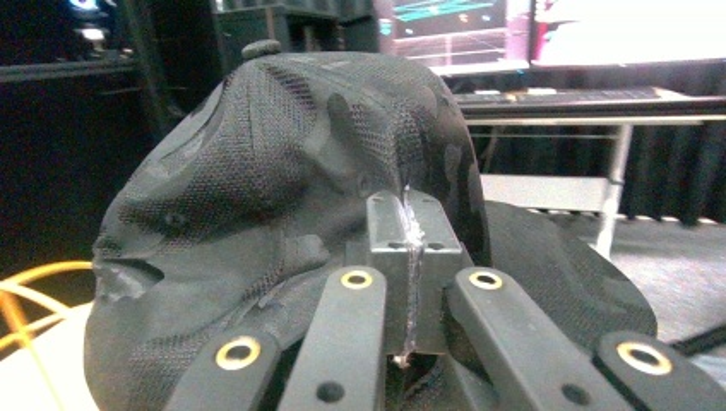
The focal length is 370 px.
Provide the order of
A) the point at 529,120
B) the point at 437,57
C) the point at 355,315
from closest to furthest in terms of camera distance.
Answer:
the point at 355,315 < the point at 529,120 < the point at 437,57

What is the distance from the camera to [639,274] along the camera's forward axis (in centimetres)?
157.4

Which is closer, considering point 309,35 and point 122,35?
point 122,35

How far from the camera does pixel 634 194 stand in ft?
6.38

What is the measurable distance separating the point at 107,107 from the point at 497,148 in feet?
5.52

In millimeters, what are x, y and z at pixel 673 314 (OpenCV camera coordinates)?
(1127, 395, 1337)

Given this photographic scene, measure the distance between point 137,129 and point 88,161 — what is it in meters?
0.23

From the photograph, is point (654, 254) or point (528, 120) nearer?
point (528, 120)

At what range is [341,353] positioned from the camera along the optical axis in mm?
55

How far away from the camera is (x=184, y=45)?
140.6cm

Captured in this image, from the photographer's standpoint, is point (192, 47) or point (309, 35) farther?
point (309, 35)

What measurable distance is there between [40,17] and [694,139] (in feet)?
8.73

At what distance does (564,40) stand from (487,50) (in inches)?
11.10

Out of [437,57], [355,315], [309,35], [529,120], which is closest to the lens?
[355,315]

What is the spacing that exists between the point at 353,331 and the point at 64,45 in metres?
1.62

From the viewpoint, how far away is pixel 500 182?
172.2cm

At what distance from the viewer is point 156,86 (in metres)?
1.44

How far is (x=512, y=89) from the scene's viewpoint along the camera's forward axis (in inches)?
60.81

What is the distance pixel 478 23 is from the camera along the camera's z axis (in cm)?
148.4

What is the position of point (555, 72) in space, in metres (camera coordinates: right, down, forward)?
(0.773, -0.530, 1.481)

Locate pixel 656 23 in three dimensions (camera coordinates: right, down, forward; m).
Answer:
(1.049, -0.649, 1.318)

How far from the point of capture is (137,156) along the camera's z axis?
1.49 meters

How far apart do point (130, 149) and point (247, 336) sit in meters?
1.68
